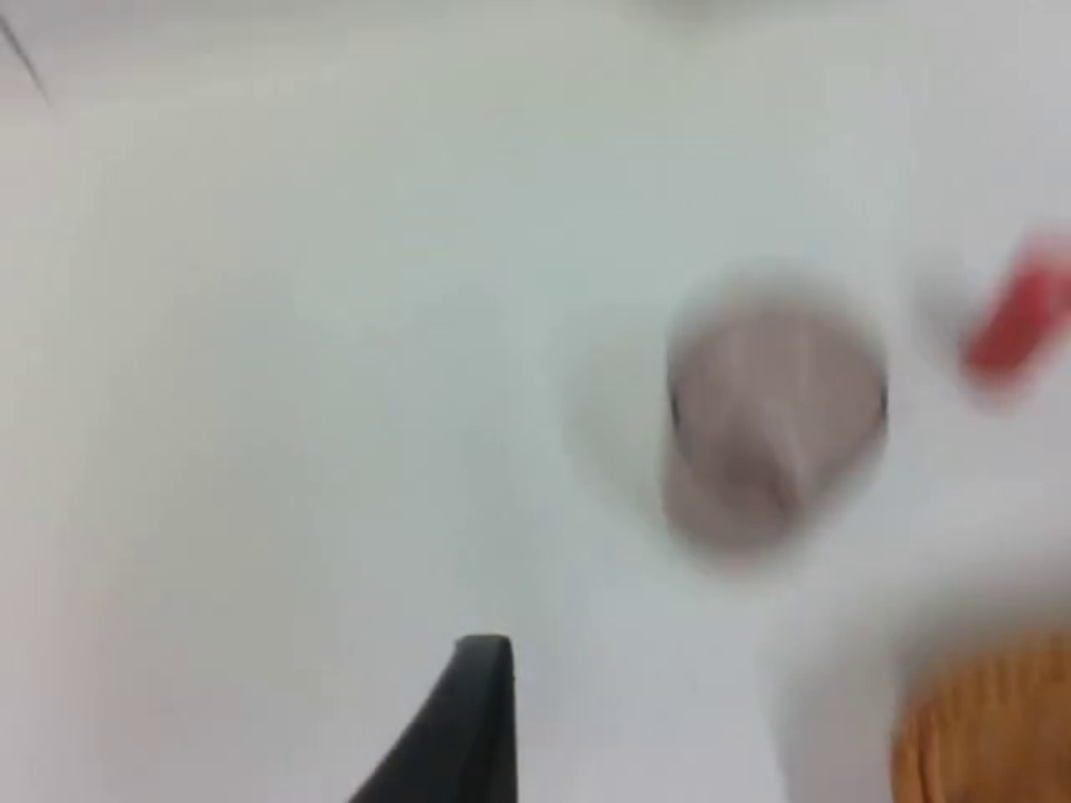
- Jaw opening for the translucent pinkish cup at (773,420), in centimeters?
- 6.8 cm
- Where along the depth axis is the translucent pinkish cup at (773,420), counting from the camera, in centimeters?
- 35.9 cm
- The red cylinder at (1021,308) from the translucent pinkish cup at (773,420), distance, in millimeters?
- 119 mm
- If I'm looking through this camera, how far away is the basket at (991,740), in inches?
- 13.9 in
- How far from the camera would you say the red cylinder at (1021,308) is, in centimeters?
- 39.8 cm
